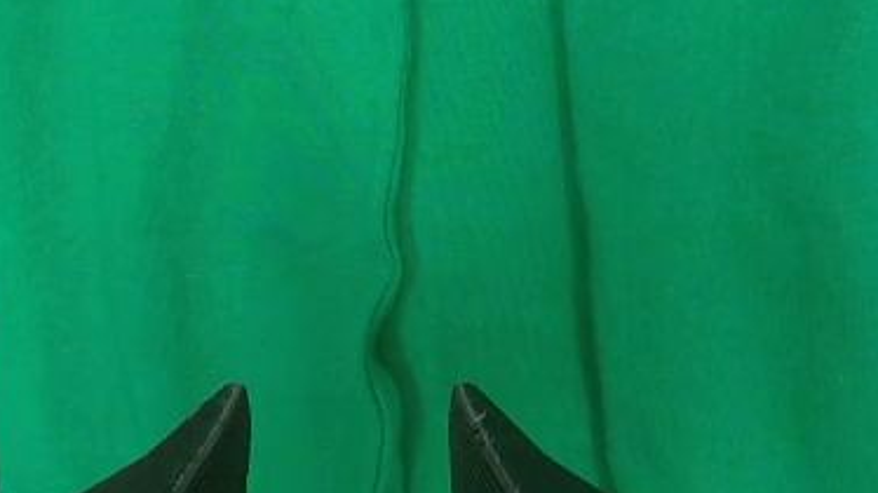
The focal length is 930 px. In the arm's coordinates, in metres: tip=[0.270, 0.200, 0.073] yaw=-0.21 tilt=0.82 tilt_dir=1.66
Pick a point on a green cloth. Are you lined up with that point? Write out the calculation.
Green cloth: pixel (627, 71)
Going straight down, the gripper lands at: (427, 350)
Error right in the picture ≈ 0.041 m
Error up in the picture ≈ 0.059 m
Picture right, in the arm's axes = (cos(yaw), sin(yaw)) = (cos(-0.21), sin(-0.21)) = (0.978, -0.208)
Picture up, in the arm's axes = (-sin(yaw), cos(yaw)) = (0.208, 0.978)
Move = error right × picture right + error up × picture up = 0.041 × (0.978, -0.208) + 0.059 × (0.208, 0.978) = (0.052, 0.049) m
New position = tip + move = (0.270, 0.200) + (0.052, 0.049) = (0.322, 0.249) m
Length of the move = √(0.052² + 0.049²) = 0.071 m
Lined up (within 0.02 m)? 0.071 ≥ 0.02, so no
